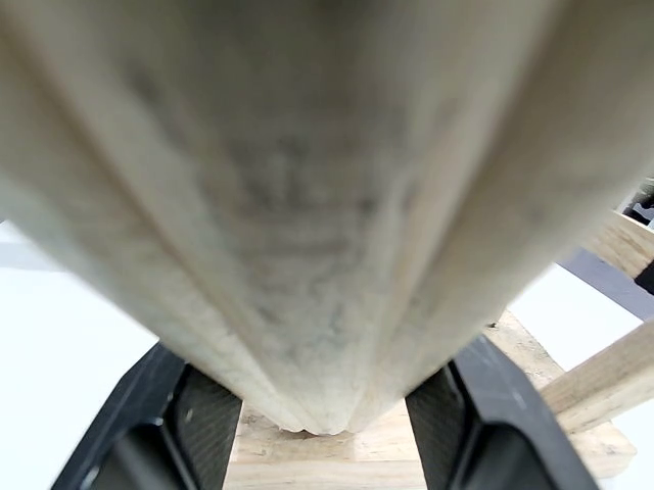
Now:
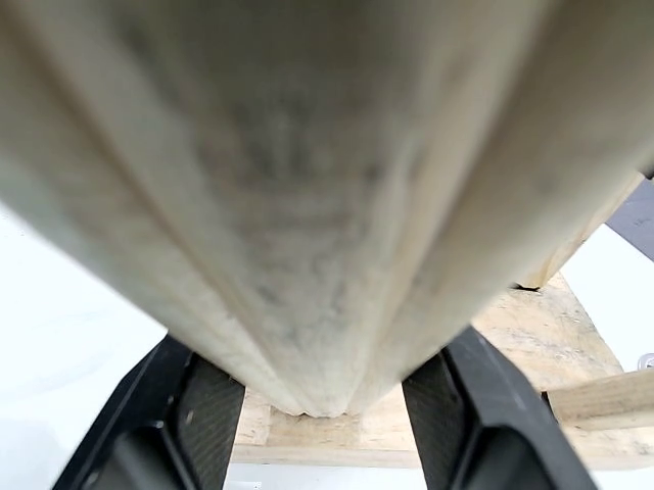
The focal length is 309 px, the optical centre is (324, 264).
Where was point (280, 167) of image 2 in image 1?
moved
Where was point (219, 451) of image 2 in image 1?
on the gripper
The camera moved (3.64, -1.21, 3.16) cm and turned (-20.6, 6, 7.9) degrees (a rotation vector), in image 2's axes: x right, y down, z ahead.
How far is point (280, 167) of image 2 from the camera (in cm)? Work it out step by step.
Same point in image 1: it moved, so can't triangulate
Estimated depth: about 3.5 cm
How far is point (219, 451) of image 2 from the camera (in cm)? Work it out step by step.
Same point in image 1: it moves with the camera, so can't triangulate
Estimated depth: about 7.2 cm
